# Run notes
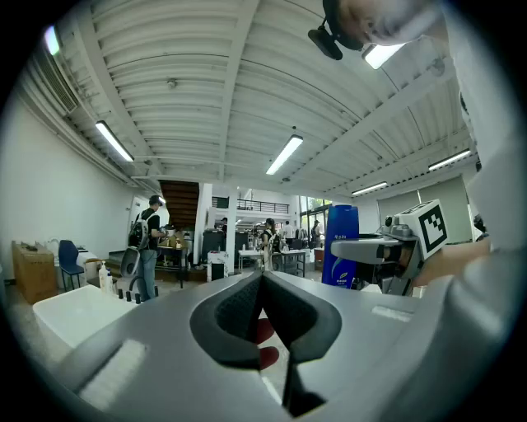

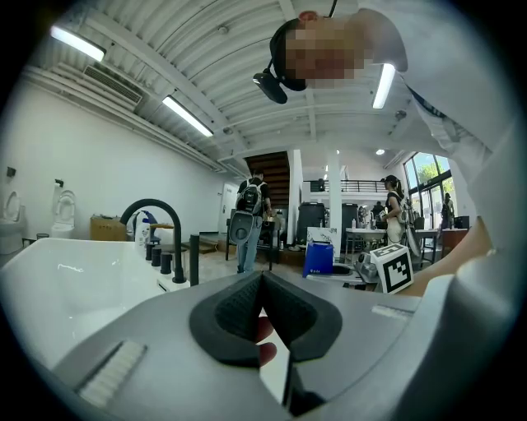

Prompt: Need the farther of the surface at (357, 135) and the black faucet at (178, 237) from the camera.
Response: The surface at (357, 135) lies farther out.

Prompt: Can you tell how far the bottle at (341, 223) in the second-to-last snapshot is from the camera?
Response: Its depth is about 0.6 feet.

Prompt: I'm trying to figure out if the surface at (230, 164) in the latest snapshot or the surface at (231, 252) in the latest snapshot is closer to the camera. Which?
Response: The surface at (231, 252) in the latest snapshot, it seems.

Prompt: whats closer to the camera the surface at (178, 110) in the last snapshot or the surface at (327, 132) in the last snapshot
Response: The surface at (178, 110) in the last snapshot, I think.

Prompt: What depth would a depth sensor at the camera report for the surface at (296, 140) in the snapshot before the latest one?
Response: Somewhere near 5.3 feet.

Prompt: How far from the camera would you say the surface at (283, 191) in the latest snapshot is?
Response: Depth: 14.0 feet.

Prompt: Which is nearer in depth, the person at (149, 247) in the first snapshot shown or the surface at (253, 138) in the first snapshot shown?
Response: The person at (149, 247) in the first snapshot shown, it seems.

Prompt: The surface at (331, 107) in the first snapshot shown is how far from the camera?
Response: Its depth is about 4.2 feet.

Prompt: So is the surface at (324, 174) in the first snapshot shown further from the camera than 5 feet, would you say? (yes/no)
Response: Yes

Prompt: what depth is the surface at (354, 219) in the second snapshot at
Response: It's 6.7 feet away.

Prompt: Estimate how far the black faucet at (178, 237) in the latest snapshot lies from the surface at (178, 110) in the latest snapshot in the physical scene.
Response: Close to 7.7 feet.

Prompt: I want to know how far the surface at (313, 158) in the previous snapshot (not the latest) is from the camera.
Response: Its depth is about 8.3 feet.

